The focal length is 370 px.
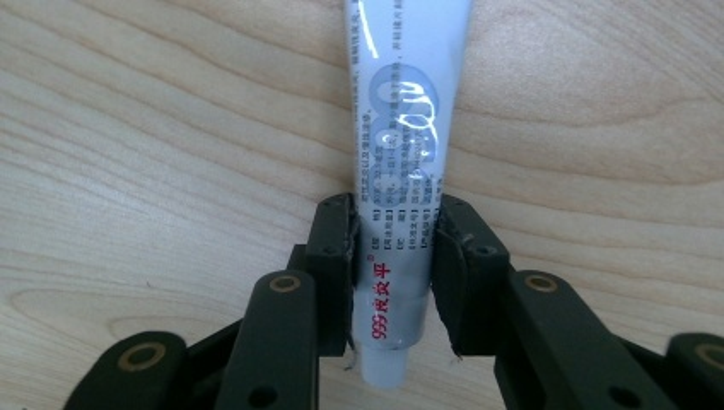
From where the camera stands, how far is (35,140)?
0.315 ft

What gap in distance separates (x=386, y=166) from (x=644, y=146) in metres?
0.078

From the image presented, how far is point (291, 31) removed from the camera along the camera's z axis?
0.289 feet

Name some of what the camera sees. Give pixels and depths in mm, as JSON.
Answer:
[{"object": "tube", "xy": [405, 154], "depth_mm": 74}]

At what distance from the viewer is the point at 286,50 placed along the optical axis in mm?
90

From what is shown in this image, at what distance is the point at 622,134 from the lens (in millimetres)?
100

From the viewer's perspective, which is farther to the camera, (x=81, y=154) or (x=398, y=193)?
(x=81, y=154)

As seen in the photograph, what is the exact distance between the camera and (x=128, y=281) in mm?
112

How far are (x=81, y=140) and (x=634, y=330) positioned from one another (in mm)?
179

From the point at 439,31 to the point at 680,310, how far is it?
126 millimetres

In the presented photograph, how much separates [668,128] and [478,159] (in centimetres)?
5.2

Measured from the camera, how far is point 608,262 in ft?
0.376

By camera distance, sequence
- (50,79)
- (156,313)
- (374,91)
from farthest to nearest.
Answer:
1. (156,313)
2. (50,79)
3. (374,91)

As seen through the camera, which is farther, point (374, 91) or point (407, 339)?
point (407, 339)

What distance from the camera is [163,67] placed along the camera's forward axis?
0.296 ft

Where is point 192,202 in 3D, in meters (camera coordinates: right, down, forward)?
(-0.047, -0.001, 0.103)

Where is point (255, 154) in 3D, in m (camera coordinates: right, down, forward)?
(-0.028, -0.013, 0.099)

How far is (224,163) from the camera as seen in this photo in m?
0.100
